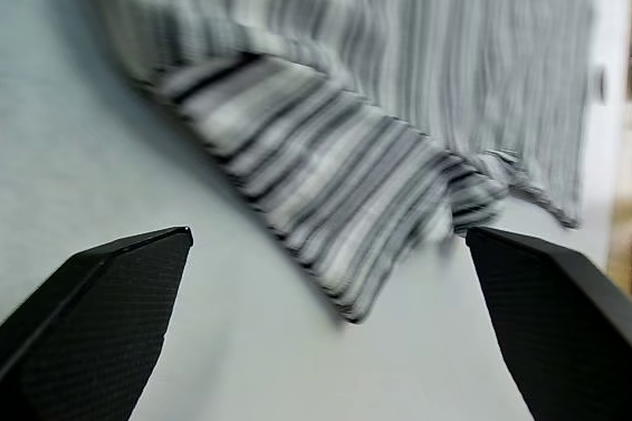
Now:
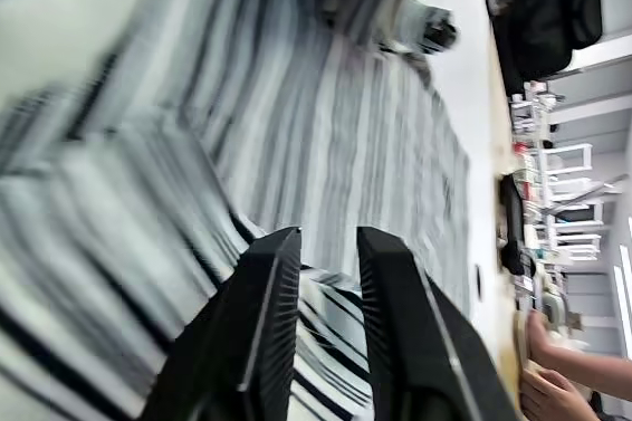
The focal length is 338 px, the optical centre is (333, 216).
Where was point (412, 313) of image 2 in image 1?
on the gripper
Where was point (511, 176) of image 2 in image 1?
out of view
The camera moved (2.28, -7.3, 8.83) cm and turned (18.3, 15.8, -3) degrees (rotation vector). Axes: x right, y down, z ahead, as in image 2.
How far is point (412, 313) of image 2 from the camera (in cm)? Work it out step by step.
Match in image 1: it moves with the camera, so can't triangulate
Depth: about 6.2 cm
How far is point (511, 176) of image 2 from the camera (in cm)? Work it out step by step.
Match in image 1: out of view, so can't triangulate
Depth: about 67.5 cm
